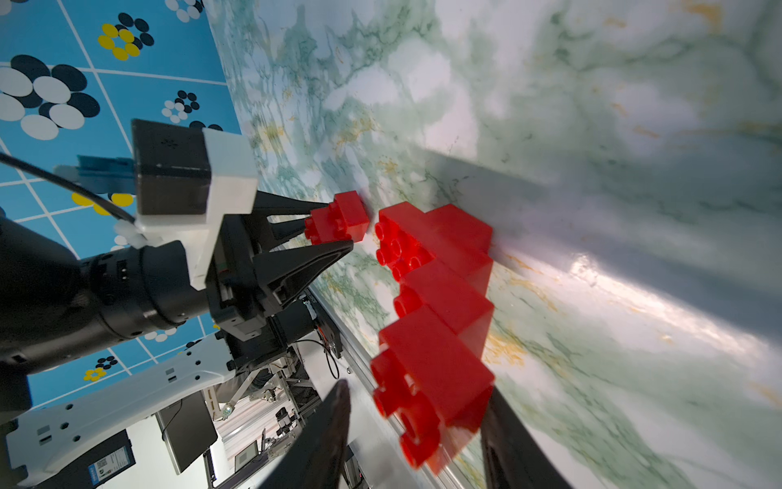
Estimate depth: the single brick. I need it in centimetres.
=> about 22.5 centimeters
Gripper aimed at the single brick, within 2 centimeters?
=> no
